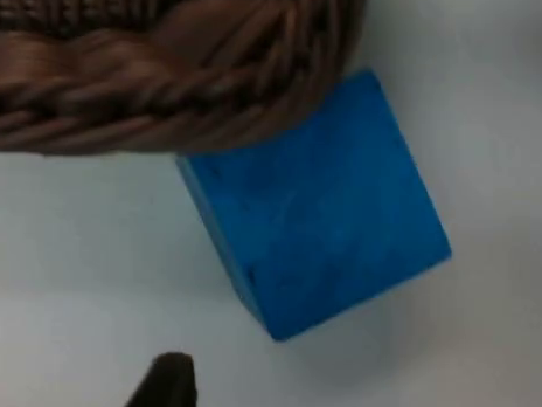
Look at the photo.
point-to-point distance the blue cube at [319, 204]–the point at [118, 181] (meters)	0.068
the blue cube at [319, 204] camera depth (meters)	0.170
depth to the point at [166, 150] (meters)	0.149
distance camera to the point at [471, 319] (meters)	0.235
nearest to cam (the point at [118, 181]|the point at [68, 67])	point at [68, 67]
foreground pick, the point at [294, 317] vs the point at [174, 387]	point at [174, 387]
line length the point at [471, 319] to the point at [250, 255] (meters)	0.099
